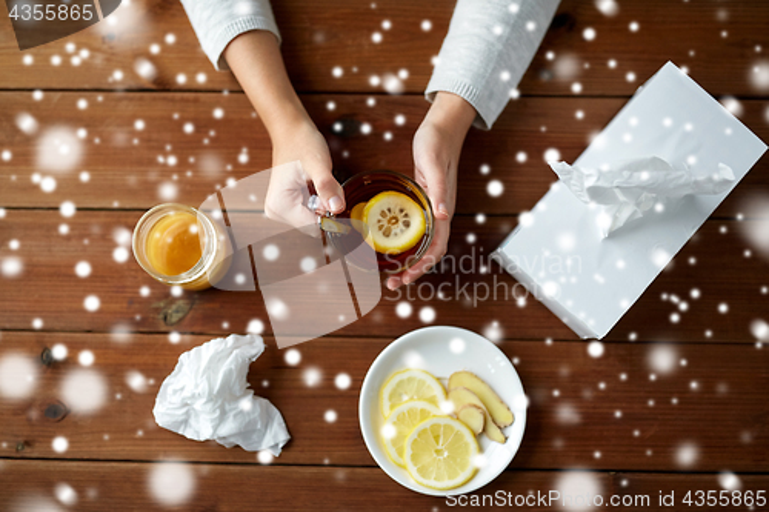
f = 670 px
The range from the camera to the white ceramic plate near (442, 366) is 582 mm.
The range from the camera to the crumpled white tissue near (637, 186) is 524 mm.
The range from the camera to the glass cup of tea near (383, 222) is 520 mm.
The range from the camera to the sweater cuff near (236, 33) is 569 mm.
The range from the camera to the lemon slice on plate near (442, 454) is 558 mm.
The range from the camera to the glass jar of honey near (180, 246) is 572 mm.
